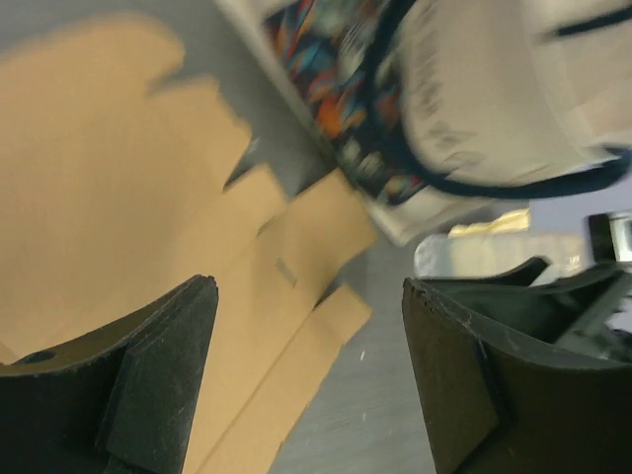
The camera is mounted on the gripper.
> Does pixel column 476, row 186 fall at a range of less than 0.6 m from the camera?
Yes.
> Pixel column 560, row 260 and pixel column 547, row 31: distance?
Approximately 0.231 m.
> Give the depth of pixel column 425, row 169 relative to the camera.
Approximately 0.285 m.
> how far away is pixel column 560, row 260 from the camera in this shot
Approximately 0.381 m.
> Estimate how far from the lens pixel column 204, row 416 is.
Approximately 0.286 m.
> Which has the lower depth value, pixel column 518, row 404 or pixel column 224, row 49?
Pixel column 518, row 404.
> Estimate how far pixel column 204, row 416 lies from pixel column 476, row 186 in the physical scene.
Approximately 0.261 m.
